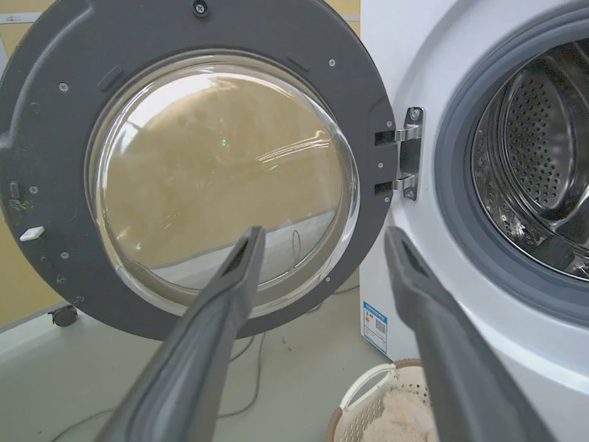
(1) the depth at the door at pixel <37, 123> (centimeters)? Number only.
Solution: 28.5
(2) Give me the range from the camera to the spot at pixel <282, 410>. Answer in centimeters. Number only.
Solution: 60.0
(3) At what distance from the camera does the spot at pixel <314, 341> appear (centimeters)? Number only.
Solution: 74.5
(4) Please report the distance between the lens and the spot at pixel <481, 46>. Answer in centimeters. Number only.
Solution: 31.8
(5) What's the z-distance of the spot at pixel <524, 314> from the camera (centimeters)? Number only.
Solution: 36.7
